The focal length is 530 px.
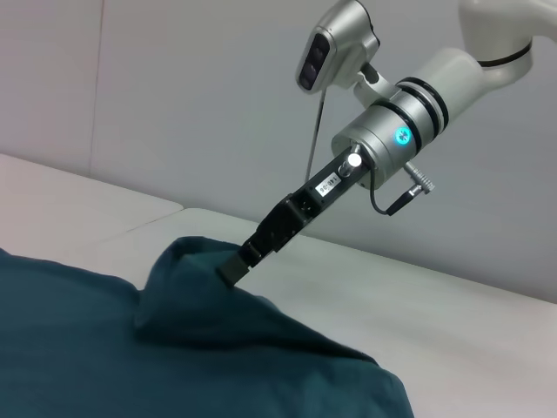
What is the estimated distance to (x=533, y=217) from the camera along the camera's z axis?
734 millimetres

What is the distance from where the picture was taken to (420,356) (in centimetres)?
51.0

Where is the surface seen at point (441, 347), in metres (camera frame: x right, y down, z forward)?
(0.169, 0.136, 0.535)

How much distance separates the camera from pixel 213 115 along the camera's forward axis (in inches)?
33.08

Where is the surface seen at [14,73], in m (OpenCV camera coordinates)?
(-0.448, -0.241, 0.929)

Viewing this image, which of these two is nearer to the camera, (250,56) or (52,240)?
(52,240)

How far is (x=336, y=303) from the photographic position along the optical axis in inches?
23.47

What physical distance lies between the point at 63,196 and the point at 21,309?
1.237ft

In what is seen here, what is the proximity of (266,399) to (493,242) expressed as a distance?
1.615 ft

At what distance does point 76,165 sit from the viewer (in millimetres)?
937

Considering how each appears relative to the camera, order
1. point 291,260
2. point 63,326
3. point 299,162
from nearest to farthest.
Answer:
point 63,326 → point 291,260 → point 299,162

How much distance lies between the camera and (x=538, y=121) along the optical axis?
705 millimetres

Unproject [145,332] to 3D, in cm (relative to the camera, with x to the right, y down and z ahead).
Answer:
(-10.4, 9.8, 43.7)

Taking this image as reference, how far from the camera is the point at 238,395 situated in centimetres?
39.2

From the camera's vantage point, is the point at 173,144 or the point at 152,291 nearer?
the point at 152,291

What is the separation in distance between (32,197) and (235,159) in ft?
0.99

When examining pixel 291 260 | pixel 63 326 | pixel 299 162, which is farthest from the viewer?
pixel 299 162

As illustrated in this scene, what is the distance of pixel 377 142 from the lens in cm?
44.2

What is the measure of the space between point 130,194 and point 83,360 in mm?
509

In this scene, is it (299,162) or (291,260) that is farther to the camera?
(299,162)

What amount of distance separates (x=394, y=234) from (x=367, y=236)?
4.0 centimetres

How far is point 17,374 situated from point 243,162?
0.53 m

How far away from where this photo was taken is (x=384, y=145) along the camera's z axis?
1.452 feet
